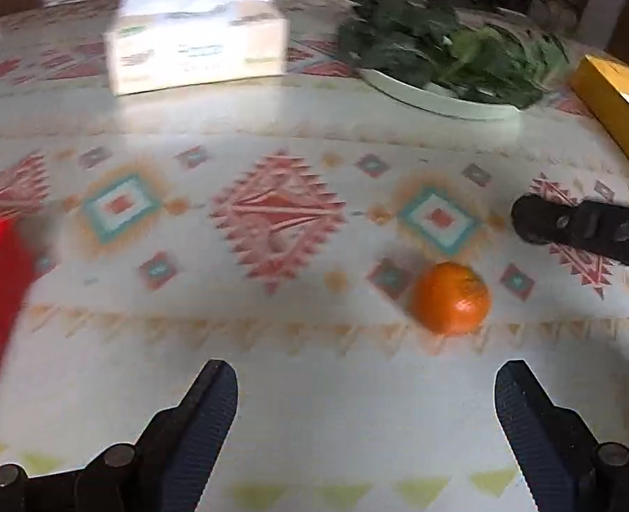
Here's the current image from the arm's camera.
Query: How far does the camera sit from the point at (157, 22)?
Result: 27.9 cm.
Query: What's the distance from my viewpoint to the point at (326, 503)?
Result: 14.2 cm.
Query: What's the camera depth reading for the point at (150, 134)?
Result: 27.7 cm.
